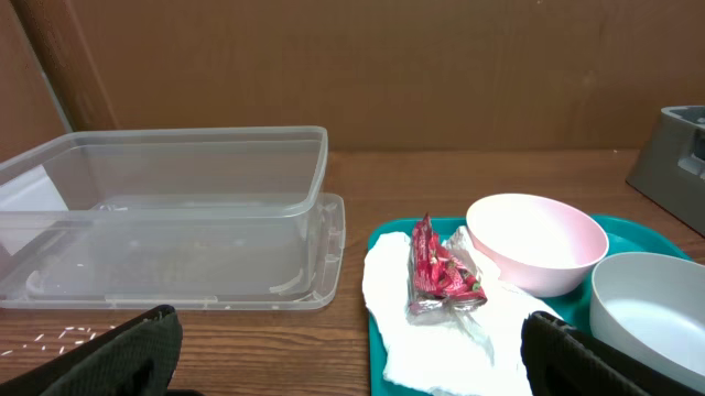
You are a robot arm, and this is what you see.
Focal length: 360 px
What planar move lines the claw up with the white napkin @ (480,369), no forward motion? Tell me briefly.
Correction is 88 millimeters right and 141 millimeters down.
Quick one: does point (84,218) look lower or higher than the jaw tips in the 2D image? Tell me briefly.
In the 2D image, point (84,218) appears higher than the jaw tips.
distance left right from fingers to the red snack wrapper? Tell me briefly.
Looks like 76 millimeters right.
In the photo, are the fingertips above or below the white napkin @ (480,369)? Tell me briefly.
In the photo, the fingertips are above the white napkin @ (480,369).
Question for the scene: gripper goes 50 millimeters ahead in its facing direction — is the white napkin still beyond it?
Yep
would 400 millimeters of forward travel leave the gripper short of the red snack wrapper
Nope
